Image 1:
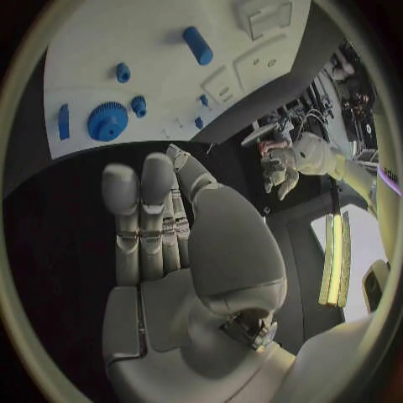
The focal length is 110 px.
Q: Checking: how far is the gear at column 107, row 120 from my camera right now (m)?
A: 0.105 m.
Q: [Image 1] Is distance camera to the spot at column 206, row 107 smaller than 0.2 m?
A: No.
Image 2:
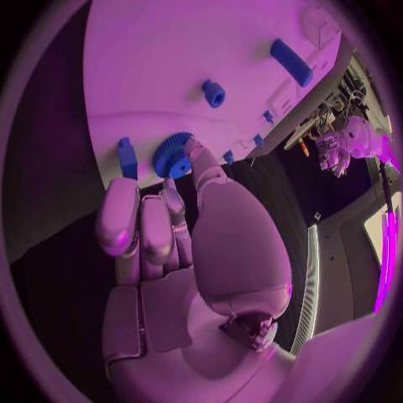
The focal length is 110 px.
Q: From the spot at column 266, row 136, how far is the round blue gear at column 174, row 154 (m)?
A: 0.307 m.
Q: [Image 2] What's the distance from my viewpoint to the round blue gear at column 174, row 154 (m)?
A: 0.118 m.
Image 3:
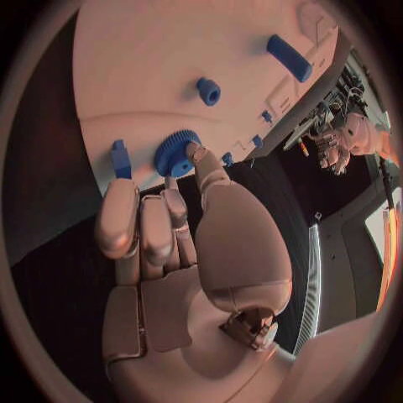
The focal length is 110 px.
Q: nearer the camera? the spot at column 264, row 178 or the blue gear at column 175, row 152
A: The blue gear at column 175, row 152.
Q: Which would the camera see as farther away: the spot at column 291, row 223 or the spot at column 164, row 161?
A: The spot at column 291, row 223.
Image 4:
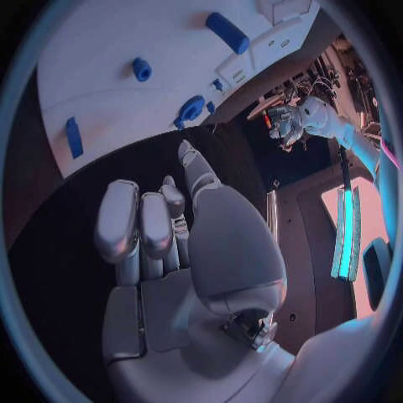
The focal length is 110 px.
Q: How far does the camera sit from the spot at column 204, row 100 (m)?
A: 0.195 m.
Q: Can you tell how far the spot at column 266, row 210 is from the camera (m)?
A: 2.112 m.
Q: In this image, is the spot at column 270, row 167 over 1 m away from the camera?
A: Yes.
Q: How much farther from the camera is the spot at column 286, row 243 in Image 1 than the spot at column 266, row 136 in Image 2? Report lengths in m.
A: 1.491 m.
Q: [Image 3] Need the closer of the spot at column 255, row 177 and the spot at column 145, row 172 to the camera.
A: The spot at column 145, row 172.
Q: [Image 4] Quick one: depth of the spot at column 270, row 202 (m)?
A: 2.332 m.
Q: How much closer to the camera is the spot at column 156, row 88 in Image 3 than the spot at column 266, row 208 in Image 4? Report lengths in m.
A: 2.093 m.
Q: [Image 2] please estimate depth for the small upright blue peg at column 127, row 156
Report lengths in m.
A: 0.073 m.
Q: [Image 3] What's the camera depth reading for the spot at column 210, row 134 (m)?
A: 0.140 m.
